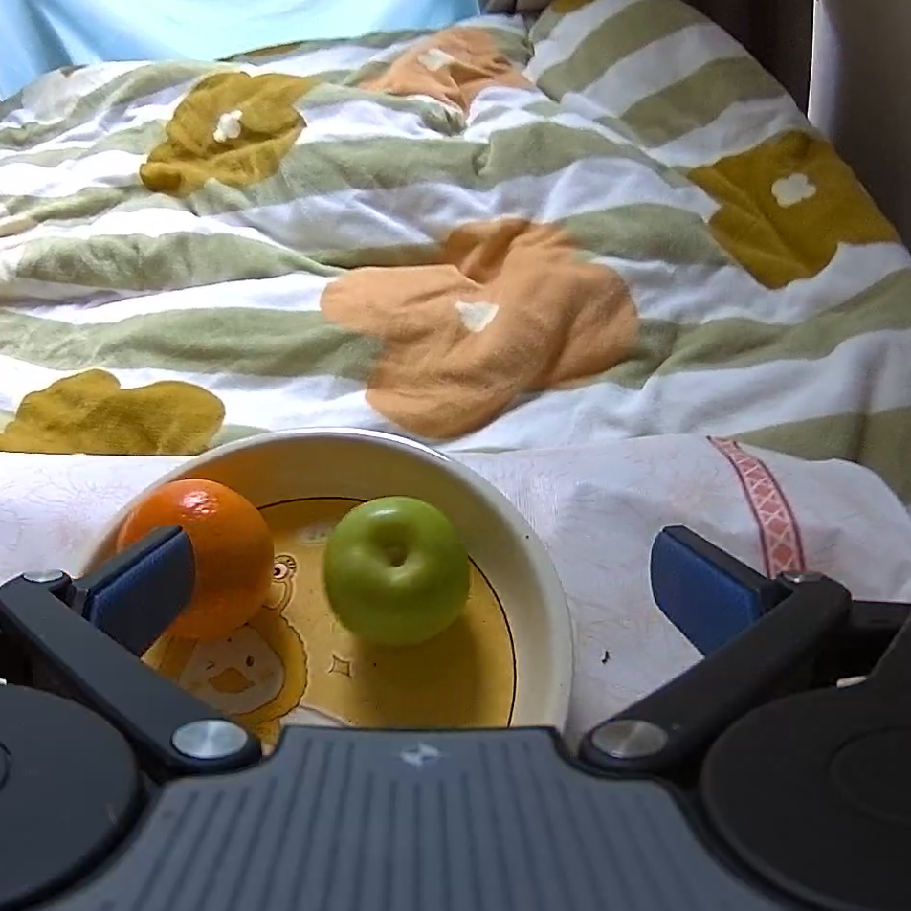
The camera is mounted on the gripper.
1. need width of the green apple
About 5.1 cm.
2. Camera distance of the orange?
About 25.3 cm.
